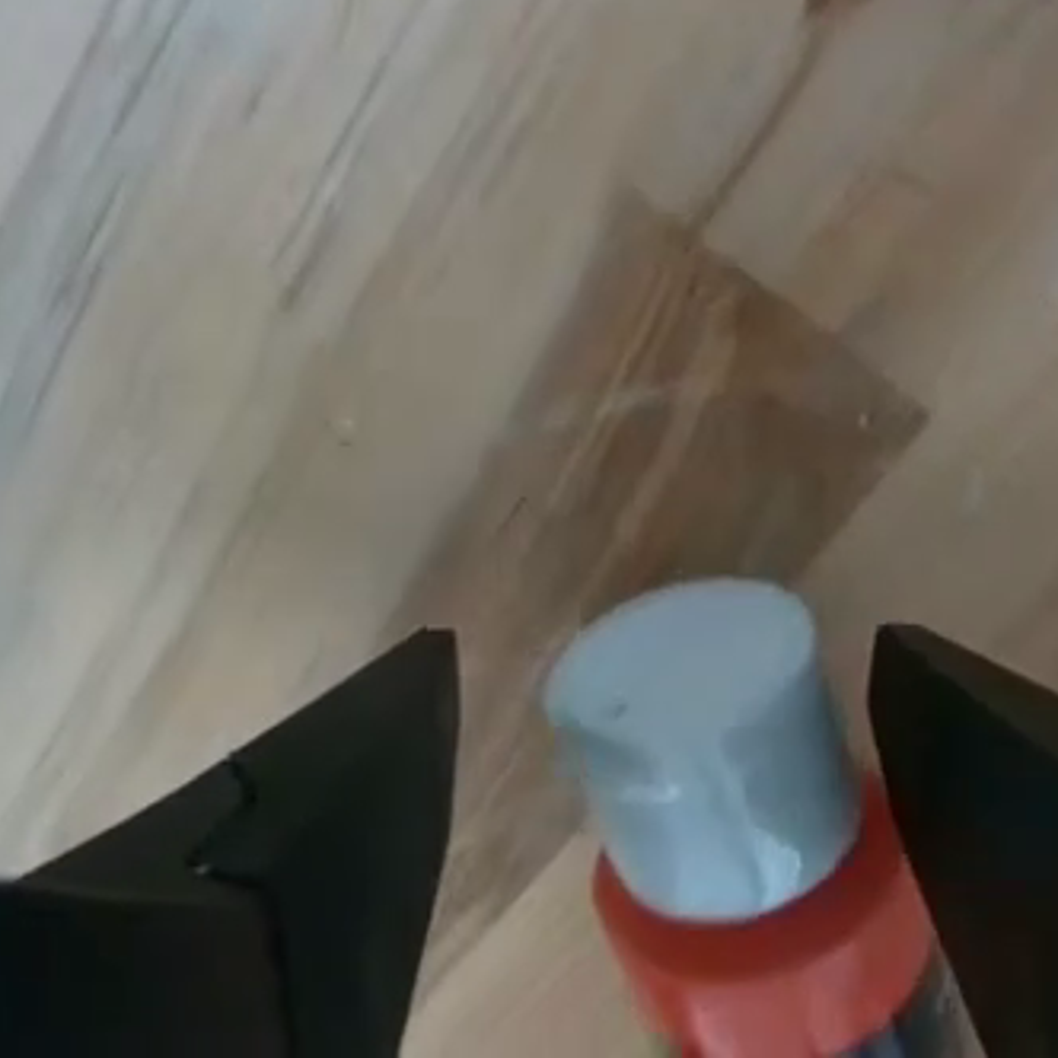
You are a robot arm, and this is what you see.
Question: If this photo were turned upside down, which would then appear higher in it: the paint bottle near column 760, row 909 or the white cap near column 689, row 709?
Answer: the paint bottle

Question: Would nudging the camera rightward bring the white cap near column 689, row 709 closer to the middle of the view?
Answer: yes

